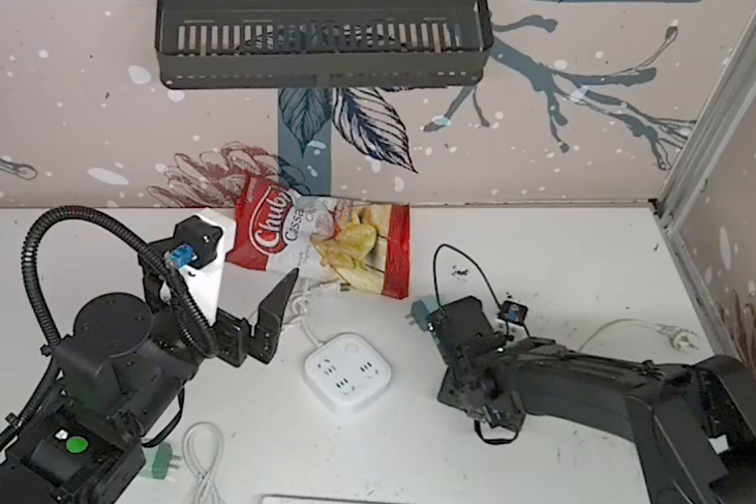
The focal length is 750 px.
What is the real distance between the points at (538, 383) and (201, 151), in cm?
68.9
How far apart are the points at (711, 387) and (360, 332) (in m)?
0.541
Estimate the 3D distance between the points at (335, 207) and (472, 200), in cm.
25.4
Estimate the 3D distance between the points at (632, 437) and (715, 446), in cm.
6.8
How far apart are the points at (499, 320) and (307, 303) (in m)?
0.280
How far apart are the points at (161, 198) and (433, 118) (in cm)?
46.3
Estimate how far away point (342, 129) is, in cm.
117.3
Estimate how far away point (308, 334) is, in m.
1.060
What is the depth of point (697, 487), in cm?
50.9
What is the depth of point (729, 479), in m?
0.520
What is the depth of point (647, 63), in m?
1.072
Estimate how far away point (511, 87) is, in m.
1.112
